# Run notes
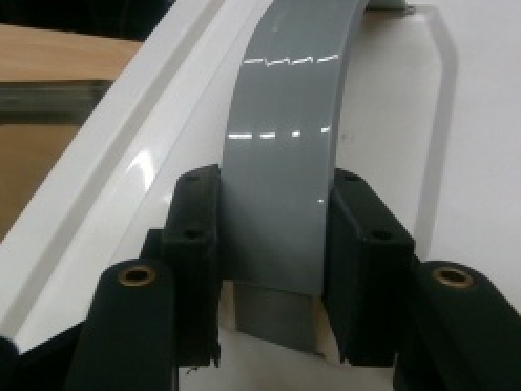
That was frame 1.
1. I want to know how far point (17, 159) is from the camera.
0.405 metres
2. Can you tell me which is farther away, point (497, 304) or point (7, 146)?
Point (7, 146)
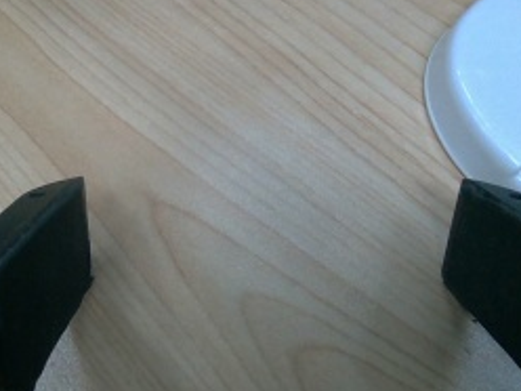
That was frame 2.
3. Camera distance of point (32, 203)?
0.074 metres
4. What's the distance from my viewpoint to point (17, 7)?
0.134 metres
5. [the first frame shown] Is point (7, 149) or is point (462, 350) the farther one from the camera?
Point (7, 149)
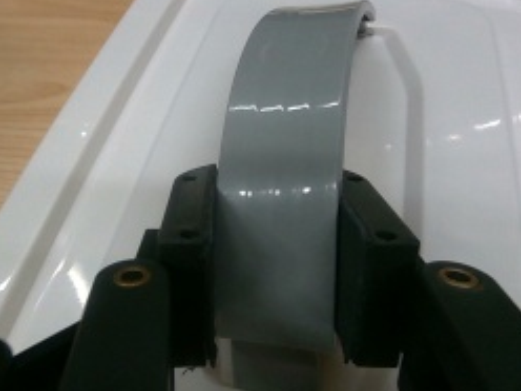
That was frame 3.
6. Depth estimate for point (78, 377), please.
0.050 metres
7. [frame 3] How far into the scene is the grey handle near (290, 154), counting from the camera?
0.096 metres
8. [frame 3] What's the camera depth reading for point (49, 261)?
0.147 metres
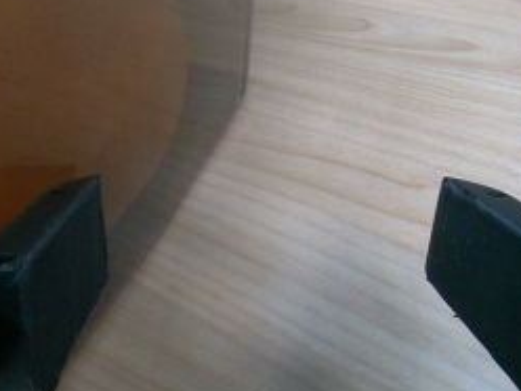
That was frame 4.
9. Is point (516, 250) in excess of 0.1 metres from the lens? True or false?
False
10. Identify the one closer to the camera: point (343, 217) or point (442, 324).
Point (442, 324)
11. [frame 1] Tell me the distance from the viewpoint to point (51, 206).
0.128 metres
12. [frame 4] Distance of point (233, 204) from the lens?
0.165 metres
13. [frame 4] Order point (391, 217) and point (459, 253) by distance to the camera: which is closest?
Point (459, 253)
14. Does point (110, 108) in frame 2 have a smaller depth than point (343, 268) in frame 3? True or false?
False
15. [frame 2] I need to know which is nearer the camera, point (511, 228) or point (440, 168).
Point (511, 228)
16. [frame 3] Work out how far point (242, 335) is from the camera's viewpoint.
0.095 metres
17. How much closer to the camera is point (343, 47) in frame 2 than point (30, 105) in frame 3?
0.059 metres
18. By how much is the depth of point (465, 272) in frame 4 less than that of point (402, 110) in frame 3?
0.093 metres
